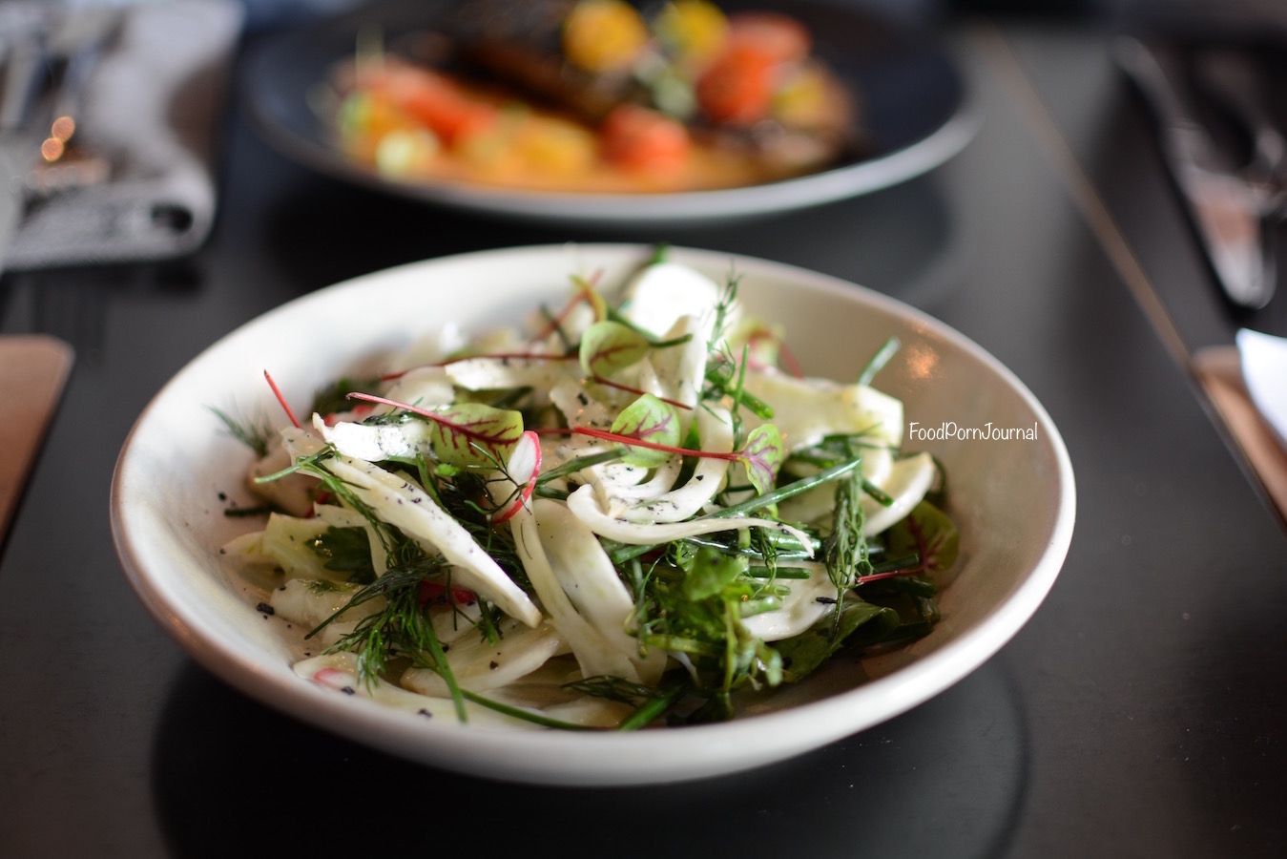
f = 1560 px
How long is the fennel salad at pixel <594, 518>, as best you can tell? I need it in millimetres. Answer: 149
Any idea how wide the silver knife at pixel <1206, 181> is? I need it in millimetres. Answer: 20
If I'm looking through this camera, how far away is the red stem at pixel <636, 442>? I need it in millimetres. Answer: 324
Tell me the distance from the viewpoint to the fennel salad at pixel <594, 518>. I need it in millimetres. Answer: 305
